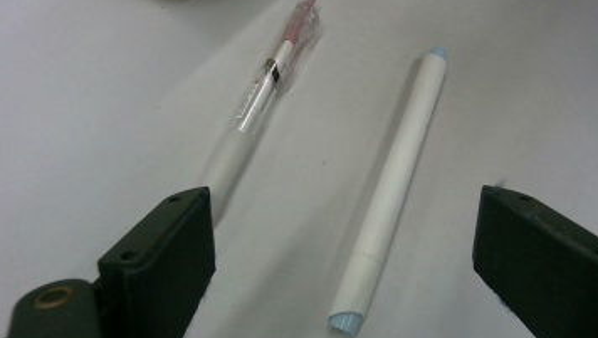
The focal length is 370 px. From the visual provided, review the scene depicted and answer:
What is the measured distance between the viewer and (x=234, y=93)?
18.4cm

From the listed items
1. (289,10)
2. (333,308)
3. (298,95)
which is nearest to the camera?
(333,308)

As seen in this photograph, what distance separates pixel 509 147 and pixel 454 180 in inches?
1.49

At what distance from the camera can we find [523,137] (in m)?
0.18

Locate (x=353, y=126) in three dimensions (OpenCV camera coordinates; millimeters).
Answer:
(27, -20, 179)

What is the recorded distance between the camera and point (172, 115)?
0.580 feet

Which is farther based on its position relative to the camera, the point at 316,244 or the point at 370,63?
the point at 370,63

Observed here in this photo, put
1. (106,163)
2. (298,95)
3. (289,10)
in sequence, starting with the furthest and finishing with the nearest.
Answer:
(289,10)
(298,95)
(106,163)

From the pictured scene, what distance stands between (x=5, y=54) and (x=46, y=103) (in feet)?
0.12

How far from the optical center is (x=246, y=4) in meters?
0.21

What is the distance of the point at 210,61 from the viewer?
192 mm

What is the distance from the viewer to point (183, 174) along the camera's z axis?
0.538 feet

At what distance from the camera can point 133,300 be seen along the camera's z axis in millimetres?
63

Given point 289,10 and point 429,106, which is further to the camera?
point 289,10

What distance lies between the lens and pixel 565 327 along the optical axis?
0.217 feet

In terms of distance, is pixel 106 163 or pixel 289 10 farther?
pixel 289 10

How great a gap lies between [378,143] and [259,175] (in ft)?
0.19

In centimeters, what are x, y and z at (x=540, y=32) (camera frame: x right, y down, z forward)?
(14.5, -8.2, 21.4)

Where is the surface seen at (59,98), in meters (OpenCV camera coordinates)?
(-0.113, -0.033, 0.178)

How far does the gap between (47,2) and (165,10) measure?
0.06 metres

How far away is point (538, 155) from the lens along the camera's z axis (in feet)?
0.58

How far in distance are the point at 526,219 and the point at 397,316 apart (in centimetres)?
8.2

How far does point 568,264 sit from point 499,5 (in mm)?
210
